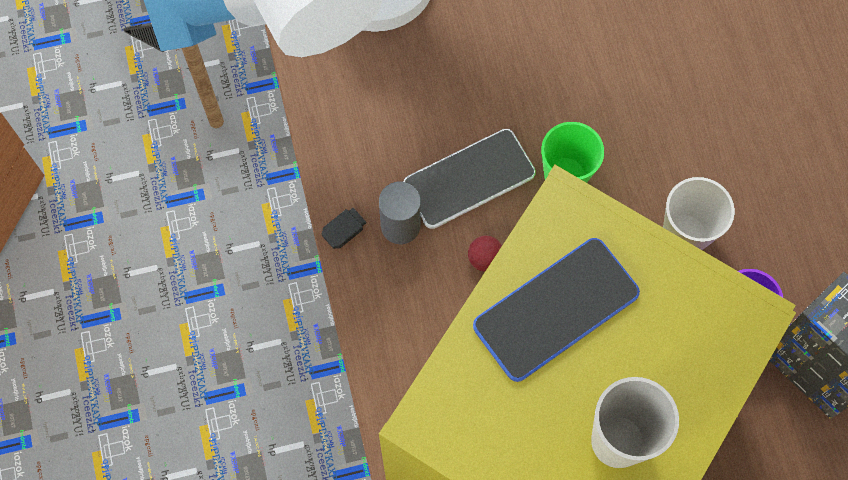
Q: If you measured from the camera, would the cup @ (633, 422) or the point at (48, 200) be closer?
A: cup @ (633, 422)
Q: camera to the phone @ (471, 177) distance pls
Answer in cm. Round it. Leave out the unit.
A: 150
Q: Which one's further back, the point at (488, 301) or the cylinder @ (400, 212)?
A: cylinder @ (400, 212)
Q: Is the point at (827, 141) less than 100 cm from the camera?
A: no
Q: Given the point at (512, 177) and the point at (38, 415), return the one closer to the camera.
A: point at (512, 177)
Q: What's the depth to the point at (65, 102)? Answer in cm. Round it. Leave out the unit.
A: 255
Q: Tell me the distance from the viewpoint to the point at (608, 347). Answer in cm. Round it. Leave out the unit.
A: 115
